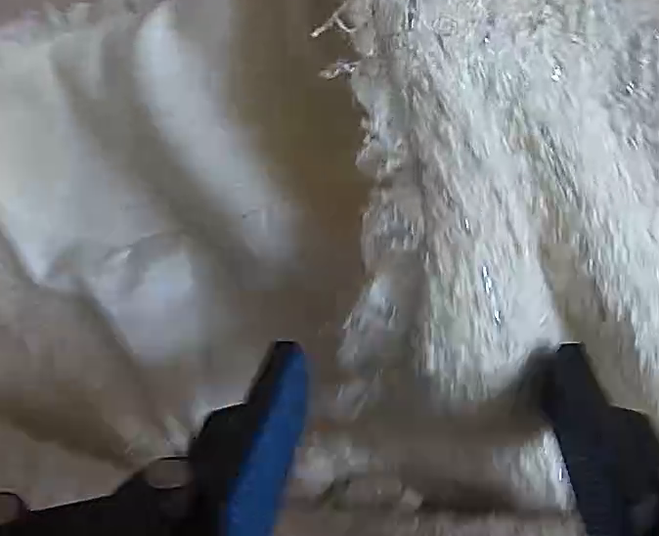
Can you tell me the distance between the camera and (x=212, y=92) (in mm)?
106

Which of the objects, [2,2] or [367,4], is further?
[2,2]

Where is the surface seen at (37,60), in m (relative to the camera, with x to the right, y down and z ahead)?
(-0.065, -0.043, 0.116)

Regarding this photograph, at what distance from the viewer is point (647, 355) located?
0.285 feet

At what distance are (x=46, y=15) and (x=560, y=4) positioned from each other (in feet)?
0.352

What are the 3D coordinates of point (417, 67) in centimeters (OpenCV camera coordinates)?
(1.3, -3.0, 8.7)

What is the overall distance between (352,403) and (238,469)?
31 mm

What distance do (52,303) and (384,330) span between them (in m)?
0.079

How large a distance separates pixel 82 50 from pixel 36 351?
0.069 meters

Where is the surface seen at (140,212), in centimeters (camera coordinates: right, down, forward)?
(-3.8, -1.0, 11.8)

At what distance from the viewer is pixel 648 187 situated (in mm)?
86

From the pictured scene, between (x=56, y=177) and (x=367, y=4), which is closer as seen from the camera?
(x=367, y=4)

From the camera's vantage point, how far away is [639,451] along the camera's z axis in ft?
0.239

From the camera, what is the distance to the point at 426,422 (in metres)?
0.102

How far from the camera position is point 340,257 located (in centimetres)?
10.4

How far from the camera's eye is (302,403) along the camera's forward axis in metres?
0.102

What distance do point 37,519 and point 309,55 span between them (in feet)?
0.277

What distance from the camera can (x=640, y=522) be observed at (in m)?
0.064

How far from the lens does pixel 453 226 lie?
9.1cm

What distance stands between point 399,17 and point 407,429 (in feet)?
0.228
